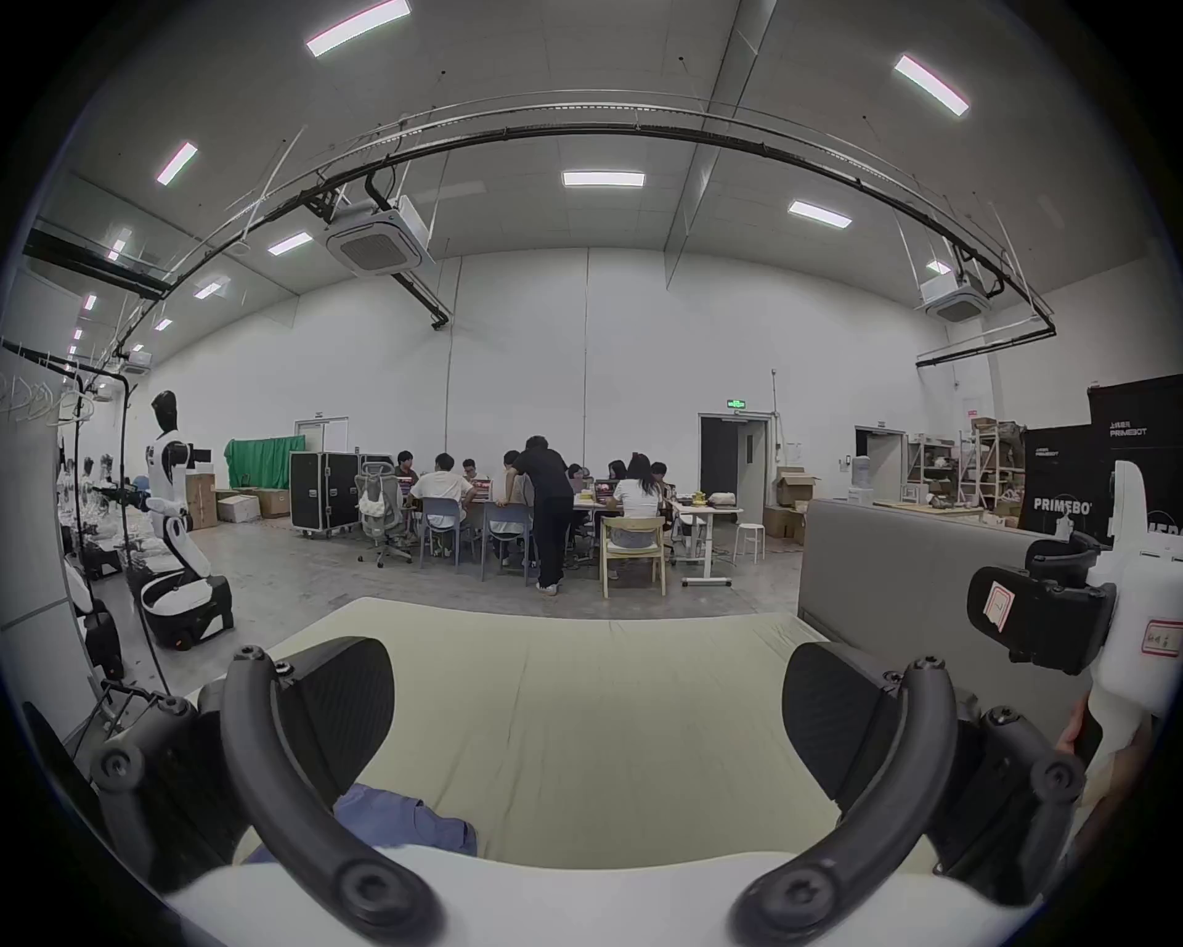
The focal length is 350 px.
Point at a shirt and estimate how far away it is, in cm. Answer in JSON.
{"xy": [540, 465], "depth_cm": 306.3}
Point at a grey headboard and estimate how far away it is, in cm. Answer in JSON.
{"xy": [885, 577], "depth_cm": 78.9}
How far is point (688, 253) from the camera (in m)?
5.979
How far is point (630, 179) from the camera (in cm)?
395.1
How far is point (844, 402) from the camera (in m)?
6.072
